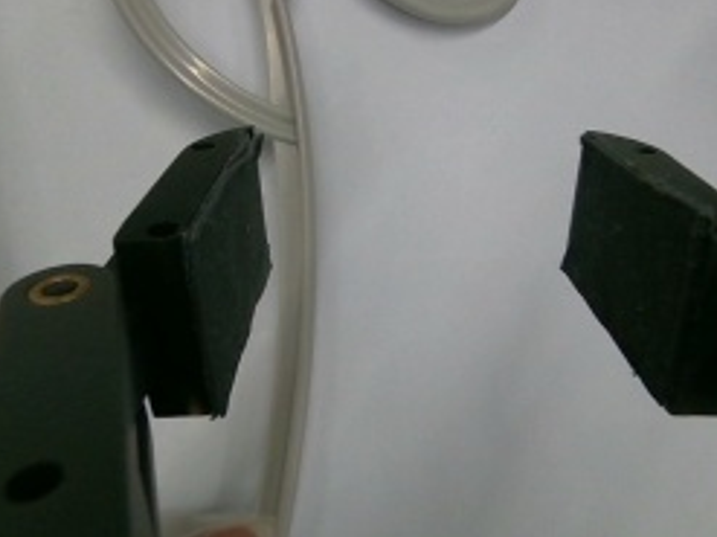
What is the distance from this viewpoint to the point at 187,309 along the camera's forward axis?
8.0 centimetres

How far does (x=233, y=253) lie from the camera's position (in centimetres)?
9.4

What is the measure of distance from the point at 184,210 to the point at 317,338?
0.09 metres

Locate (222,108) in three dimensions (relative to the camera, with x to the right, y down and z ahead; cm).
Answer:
(-3.8, -4.4, 17.4)

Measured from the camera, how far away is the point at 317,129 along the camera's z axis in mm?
181

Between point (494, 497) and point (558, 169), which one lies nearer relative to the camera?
point (494, 497)

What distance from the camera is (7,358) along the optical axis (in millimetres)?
67

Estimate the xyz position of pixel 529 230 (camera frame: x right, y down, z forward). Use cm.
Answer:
(5.1, -1.1, 18.7)

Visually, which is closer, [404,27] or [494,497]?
[494,497]

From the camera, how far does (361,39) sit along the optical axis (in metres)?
0.19

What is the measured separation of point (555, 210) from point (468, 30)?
0.06m

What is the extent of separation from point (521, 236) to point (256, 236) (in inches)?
4.05

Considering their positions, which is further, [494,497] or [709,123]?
[709,123]

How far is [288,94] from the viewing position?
0.18 metres

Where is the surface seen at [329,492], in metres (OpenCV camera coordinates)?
(-0.007, 0.057, 0.163)

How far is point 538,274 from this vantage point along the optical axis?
185 millimetres

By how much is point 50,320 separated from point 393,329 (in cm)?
11.1

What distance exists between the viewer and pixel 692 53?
0.693ft

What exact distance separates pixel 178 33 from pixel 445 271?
0.335 ft

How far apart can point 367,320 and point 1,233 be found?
9.5 cm

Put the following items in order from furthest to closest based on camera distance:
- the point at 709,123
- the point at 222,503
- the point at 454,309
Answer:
the point at 709,123 → the point at 454,309 → the point at 222,503

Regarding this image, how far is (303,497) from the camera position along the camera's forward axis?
0.530ft

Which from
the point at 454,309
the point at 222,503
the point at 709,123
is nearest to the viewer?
the point at 222,503
